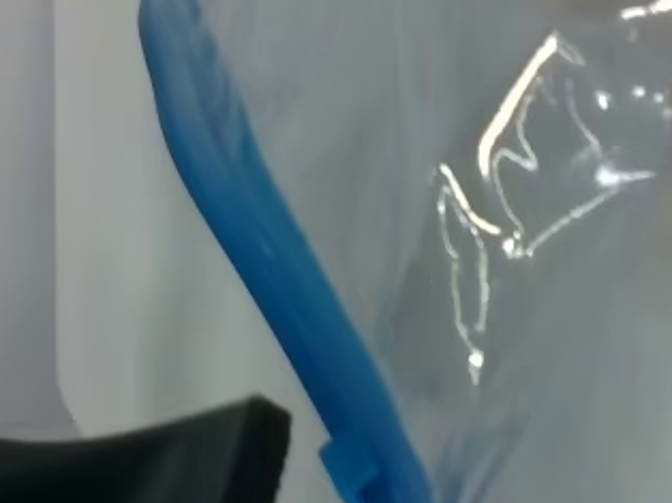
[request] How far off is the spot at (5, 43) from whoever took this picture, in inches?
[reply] 31.5 inches
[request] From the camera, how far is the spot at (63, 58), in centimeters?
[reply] 77.6 centimeters
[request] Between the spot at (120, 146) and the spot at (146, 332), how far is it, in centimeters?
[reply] 9.9 centimeters
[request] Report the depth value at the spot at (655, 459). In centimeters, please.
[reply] 27.2 centimeters
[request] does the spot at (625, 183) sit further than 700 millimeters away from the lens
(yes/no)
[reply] no
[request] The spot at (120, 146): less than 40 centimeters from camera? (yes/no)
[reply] no
